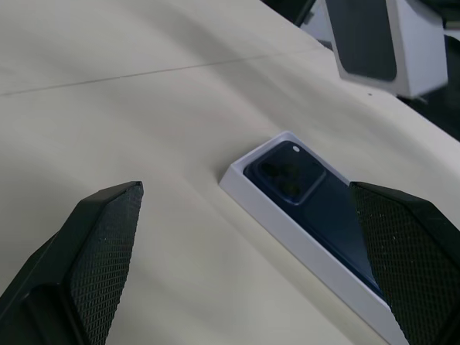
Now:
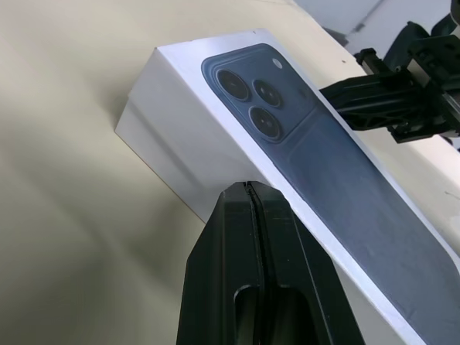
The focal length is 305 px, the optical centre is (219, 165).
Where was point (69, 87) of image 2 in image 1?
[168, 156]
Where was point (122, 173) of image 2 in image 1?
[209, 211]
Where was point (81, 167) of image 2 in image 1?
[185, 209]
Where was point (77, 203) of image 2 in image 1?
[187, 231]
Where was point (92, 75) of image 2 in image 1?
[180, 144]
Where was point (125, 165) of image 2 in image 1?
[210, 205]
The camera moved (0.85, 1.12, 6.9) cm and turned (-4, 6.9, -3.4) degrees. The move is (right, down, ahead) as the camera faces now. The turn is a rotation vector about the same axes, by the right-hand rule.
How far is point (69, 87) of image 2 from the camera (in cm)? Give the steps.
Same point in image 1: (168, 156)
Lens distortion: small
Without the rotation = (168, 156) rotated by (4, -6.9, 3.4) degrees = (130, 130)
Disparity in x = 130 - 69 = 61 px
Pixels from centre = 130 - 219 = -89 px
Depth = (focal length * move right - pixels from centre * move ahead) / disparity = (305 * 0.85 - (-89) * 6.9) / 61 = (259.25 - (-614.1)) / 61 = 873.35 / 61 = 14.3 cm
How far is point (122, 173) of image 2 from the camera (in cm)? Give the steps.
Same point in image 1: (209, 211)
Lens distortion: small
Without the rotation = (209, 211) rotated by (4, -6.9, 3.4) degrees = (170, 188)
Disparity in x = 170 - 122 = 48 px
Pixels from centre = 170 - 219 = -49 px
Depth = (focal length * move right - pixels from centre * move ahead) / disparity = (305 * 0.85 - (-49) * 6.9) / 48 = (259.25 - (-338.1)) / 48 = 597.35 / 48 = 12.4 cm
